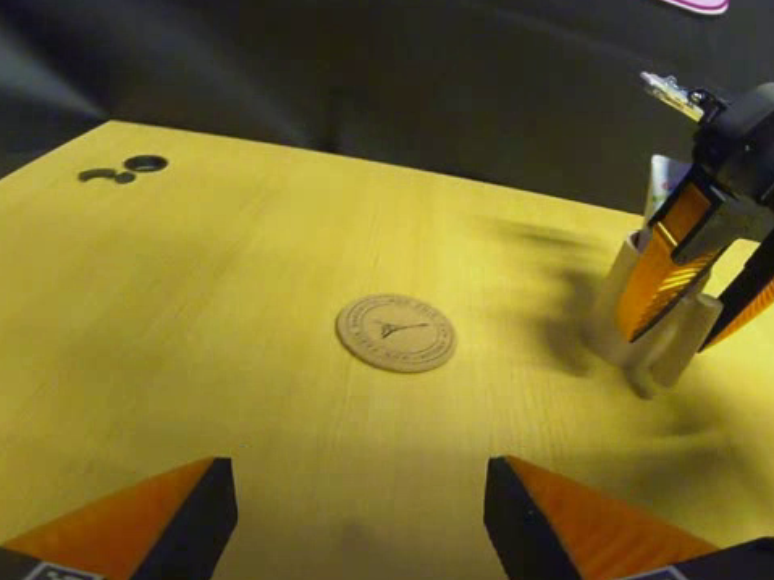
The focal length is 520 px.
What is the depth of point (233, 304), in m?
0.372
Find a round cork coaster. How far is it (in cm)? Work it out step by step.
Position in the image: (393, 327)
Endpoints: (336, 323), (454, 342)
Span in pixels = √((454 - 336)² + (342 - 323)²) = 120 px
Real span ≈ 8.8 cm
Depth = focal length × real span / span in pixels = 520 × 8.8 / 120 = 38.1 cm
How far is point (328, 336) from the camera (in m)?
0.357
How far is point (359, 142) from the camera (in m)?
0.641
